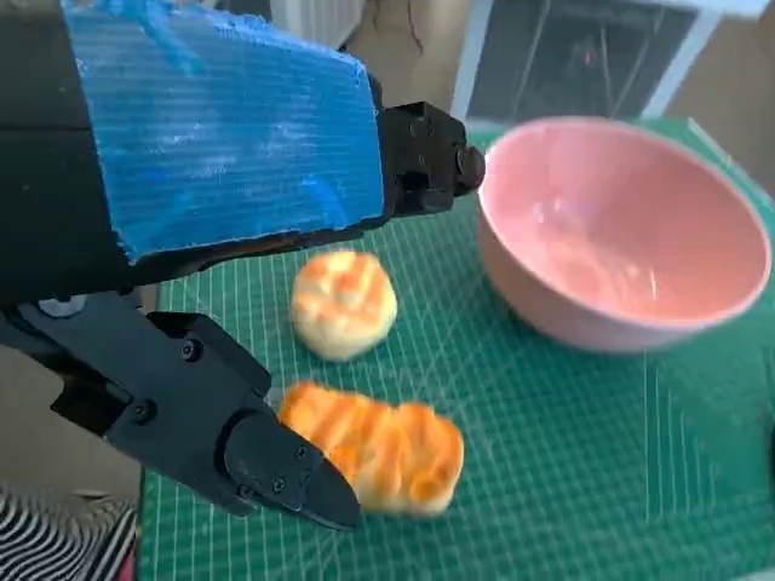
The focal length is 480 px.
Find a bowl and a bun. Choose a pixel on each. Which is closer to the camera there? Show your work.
Bowl: at (624, 248), depth ≈ 40.2 cm
Bun: at (345, 303), depth ≈ 32.3 cm
Comparison: 32.3 < 40.2
Closer: bun
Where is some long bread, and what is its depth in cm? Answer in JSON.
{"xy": [378, 446], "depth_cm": 26.3}
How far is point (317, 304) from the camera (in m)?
0.322
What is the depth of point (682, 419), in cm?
32.9
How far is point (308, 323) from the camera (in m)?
0.320
